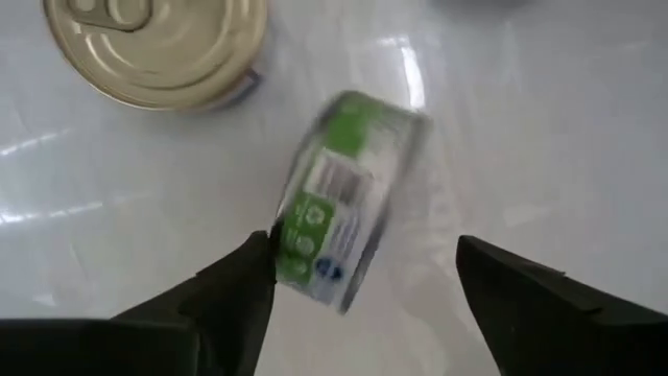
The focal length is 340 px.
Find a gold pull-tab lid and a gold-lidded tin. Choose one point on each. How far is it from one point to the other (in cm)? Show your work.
Gold pull-tab lid: pixel (117, 15), depth ~ 12.9 cm
Gold-lidded tin: pixel (163, 52), depth ~ 13.1 cm
Offset in the image plane ~ 2.2 cm
Depth offset = 13.1 - 12.9 = 0.2 cm
Total distance = sqrt(offset in the image plane**2 + depth offset**2) = sqrt(2.2**2 + 0.2**2) = 2.2 cm
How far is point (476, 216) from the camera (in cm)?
19.0
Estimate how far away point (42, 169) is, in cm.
18.2
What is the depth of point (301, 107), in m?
0.182
